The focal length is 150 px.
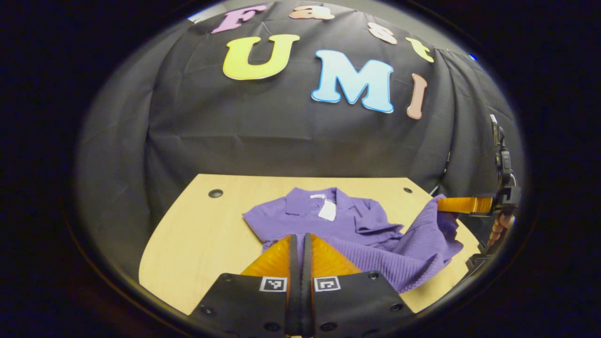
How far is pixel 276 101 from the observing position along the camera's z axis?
556 millimetres

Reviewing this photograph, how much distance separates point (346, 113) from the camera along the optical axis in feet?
1.899

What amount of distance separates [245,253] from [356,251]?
28.7 centimetres

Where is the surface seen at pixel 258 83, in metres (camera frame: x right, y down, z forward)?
(-0.175, -0.427, 0.514)

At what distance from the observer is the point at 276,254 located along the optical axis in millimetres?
102

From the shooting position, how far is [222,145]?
0.619 m

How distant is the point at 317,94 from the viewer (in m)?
0.538

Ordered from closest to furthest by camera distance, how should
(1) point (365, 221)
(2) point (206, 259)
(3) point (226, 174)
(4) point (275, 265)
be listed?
(4) point (275, 265), (2) point (206, 259), (1) point (365, 221), (3) point (226, 174)

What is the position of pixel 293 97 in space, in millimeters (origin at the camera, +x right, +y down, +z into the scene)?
(-26, -352, 548)

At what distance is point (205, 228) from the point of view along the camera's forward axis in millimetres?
346

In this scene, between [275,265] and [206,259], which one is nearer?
[275,265]

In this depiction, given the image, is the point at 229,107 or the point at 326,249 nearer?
the point at 326,249

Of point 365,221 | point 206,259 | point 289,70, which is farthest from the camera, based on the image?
point 289,70

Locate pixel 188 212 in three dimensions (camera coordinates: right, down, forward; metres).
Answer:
(-0.373, 0.152, 0.387)

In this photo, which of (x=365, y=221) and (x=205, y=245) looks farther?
(x=365, y=221)

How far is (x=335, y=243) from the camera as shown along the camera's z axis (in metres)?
0.150

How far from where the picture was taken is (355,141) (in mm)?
646

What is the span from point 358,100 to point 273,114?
37.8 centimetres

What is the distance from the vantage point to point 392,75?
0.479 metres

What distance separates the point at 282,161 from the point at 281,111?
0.814ft

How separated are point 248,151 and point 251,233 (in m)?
0.416

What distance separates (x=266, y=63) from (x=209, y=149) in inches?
20.70

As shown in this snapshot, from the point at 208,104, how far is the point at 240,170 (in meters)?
0.394
